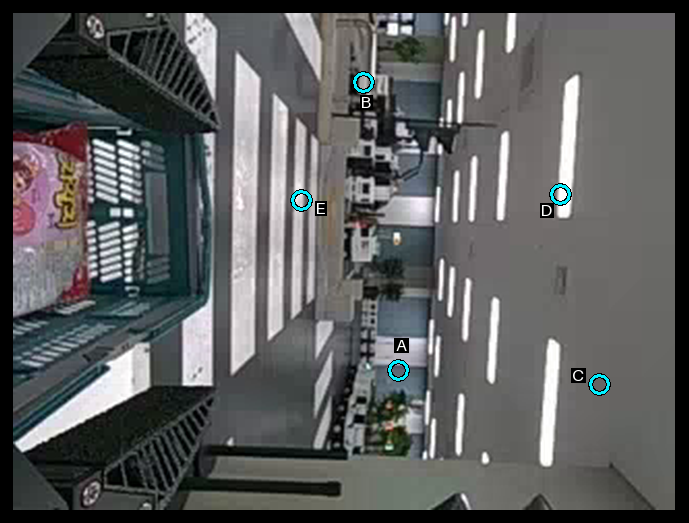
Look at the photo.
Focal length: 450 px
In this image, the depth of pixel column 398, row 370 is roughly 13.5 m.
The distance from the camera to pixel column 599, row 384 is 3.1 m.
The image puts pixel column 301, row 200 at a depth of 5.4 m.
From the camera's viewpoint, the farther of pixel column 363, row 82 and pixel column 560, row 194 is pixel column 363, row 82.
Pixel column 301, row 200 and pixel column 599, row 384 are 3.6 m apart.
